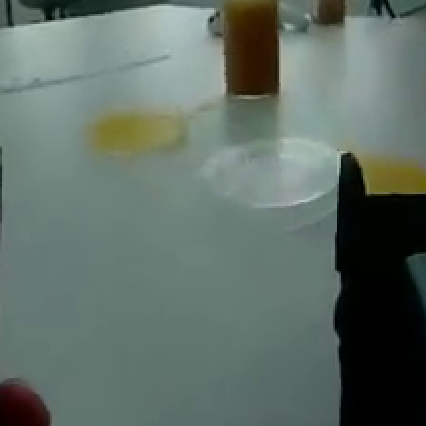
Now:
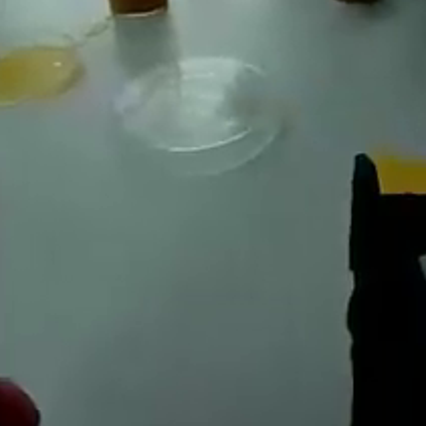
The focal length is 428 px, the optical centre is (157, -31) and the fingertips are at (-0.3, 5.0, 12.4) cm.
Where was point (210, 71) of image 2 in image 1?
[305, 149]
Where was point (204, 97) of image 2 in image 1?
[295, 170]
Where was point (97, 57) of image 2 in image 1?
[204, 128]
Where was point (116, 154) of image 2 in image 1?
[202, 205]
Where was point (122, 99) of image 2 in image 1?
[218, 163]
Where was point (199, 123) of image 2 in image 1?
[286, 189]
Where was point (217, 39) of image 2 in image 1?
[317, 122]
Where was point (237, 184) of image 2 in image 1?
[309, 243]
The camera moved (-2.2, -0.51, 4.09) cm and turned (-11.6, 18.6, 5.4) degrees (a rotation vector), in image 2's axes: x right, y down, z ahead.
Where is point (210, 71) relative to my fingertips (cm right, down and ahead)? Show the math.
Match in image 1: (305, 149)
Lens distortion: too large to triangulate
Depth by eye: about 32.2 cm
Right of the camera: about 4.2 cm
Down from the camera: about 7.8 cm
Offset = (right, down, depth) - fingertips = (4.2, 7.8, 32.2) - (-0.3, 5.0, 12.4) = (4.5, 2.8, 19.8) cm
Between the fingers? no
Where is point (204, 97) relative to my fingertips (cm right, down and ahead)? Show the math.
Match in image 1: (295, 170)
Lens distortion: too large to triangulate
Depth by eye: about 28.8 cm
Right of the camera: about 3.3 cm
Down from the camera: about 8.9 cm
Offset = (right, down, depth) - fingertips = (3.3, 8.9, 28.8) - (-0.3, 5.0, 12.4) = (3.6, 3.9, 16.4) cm
Between the fingers? no
